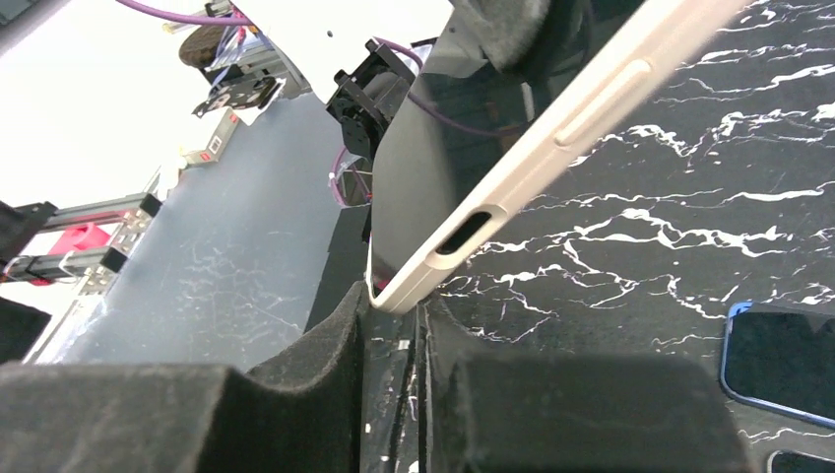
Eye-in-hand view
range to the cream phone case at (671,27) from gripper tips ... 112 millimeters
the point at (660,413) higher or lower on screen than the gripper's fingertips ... lower
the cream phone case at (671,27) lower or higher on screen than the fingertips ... higher
